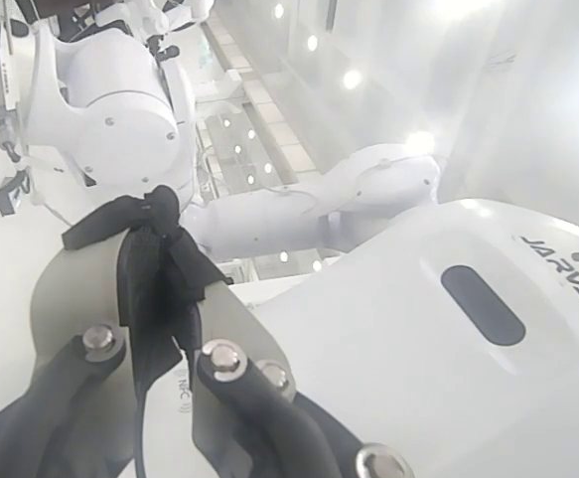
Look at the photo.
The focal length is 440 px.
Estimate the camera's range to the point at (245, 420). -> 7.9 centimetres
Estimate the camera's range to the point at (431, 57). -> 504.3 centimetres
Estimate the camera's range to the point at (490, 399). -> 32.3 centimetres
